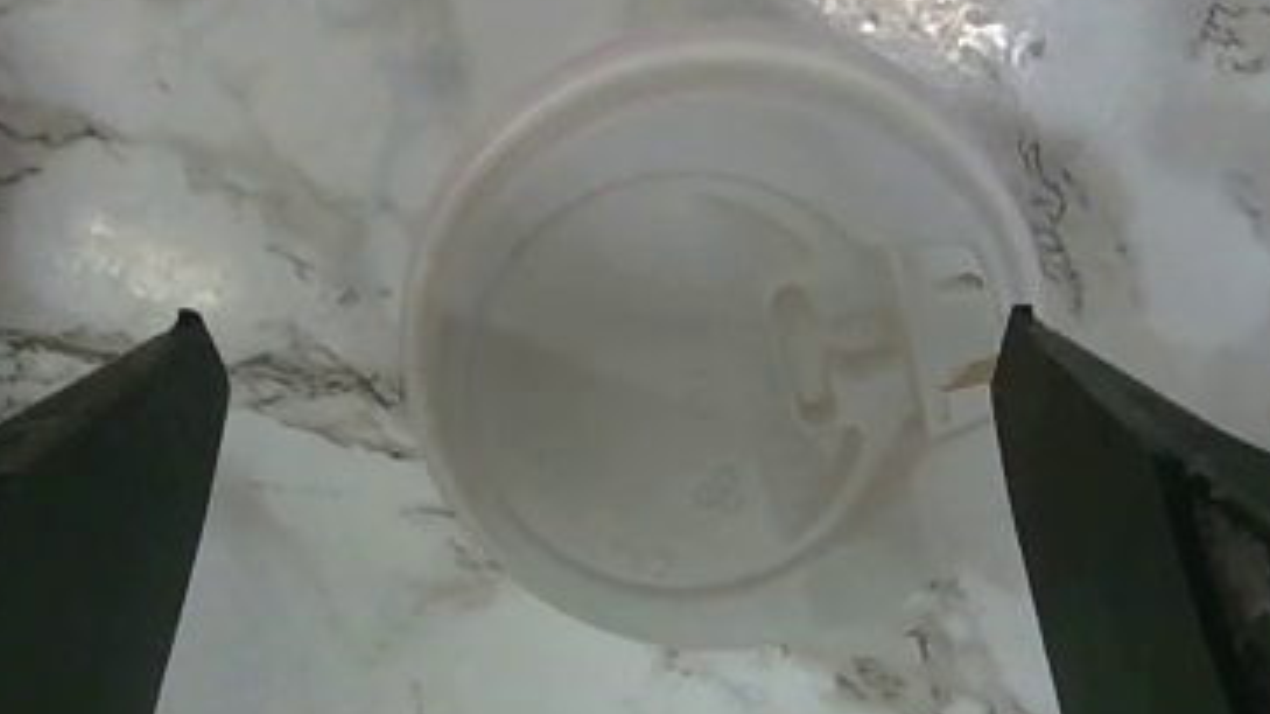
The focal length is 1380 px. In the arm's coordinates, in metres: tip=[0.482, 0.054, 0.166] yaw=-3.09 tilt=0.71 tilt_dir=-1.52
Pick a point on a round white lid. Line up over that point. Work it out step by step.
Round white lid: pixel (704, 348)
Where the gripper would land: (611, 287)
Gap right in the picture ≈ 0.013 m
Gap up in the picture ≈ -0.008 m
Picture right, in the arm's axes = (cos(yaw), sin(yaw)) = (cos(-3.09), sin(-3.09)) = (-0.999, -0.052)
Picture up, in the arm's axes = (-sin(yaw), cos(yaw)) = (0.052, -0.999)
Move = gap right · picture right + gap up · picture up = 0.013 · (-0.999, -0.052) + (-0.008) · (0.052, -0.999) = (-0.013, 0.007) m
New position = tip + move = (0.482, 0.054) + (-0.013, 0.007) = (0.469, 0.061) m
Distance to move = √((-0.013)² + 0.007²) = 0.015 m
Already lined up (within 0.02 m)? 0.015 < 0.02, so yes
